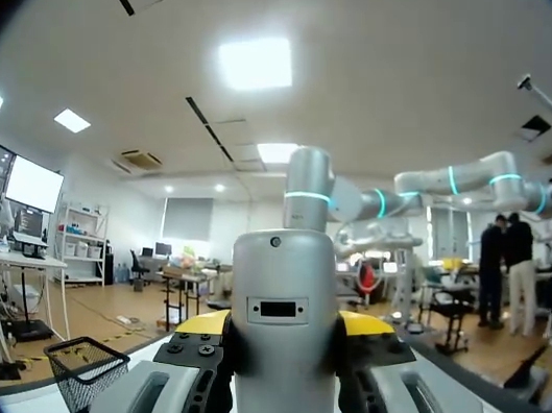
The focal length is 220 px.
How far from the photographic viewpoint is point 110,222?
13.283 ft

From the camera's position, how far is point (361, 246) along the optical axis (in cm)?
156.6

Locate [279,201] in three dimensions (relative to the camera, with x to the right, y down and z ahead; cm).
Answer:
(7.4, -11.1, 525.3)

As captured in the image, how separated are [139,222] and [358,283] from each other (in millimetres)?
5302

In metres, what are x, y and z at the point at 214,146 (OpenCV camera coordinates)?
(-0.984, -0.960, 3.348)

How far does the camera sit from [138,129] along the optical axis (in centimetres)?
269.1

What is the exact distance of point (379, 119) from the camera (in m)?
2.369

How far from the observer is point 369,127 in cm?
258.4

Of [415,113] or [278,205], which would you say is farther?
[278,205]

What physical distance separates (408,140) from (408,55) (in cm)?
154.6

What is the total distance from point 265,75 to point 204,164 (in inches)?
99.88

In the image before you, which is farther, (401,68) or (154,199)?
(154,199)

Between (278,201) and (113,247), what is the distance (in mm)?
4169

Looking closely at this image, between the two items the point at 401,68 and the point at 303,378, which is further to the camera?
the point at 401,68

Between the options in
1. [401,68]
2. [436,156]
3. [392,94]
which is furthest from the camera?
[436,156]

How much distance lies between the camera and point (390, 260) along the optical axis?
4516 millimetres

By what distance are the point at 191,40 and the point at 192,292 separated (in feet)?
12.971

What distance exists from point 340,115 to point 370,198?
2143 mm

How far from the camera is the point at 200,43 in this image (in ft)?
4.779

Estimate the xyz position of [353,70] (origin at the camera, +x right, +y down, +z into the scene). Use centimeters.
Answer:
(70.3, -130.3, 171.3)

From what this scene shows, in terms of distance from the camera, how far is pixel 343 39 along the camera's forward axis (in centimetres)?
138.0

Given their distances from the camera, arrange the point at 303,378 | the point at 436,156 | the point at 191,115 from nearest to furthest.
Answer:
the point at 303,378
the point at 191,115
the point at 436,156

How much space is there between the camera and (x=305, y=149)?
18.52 inches
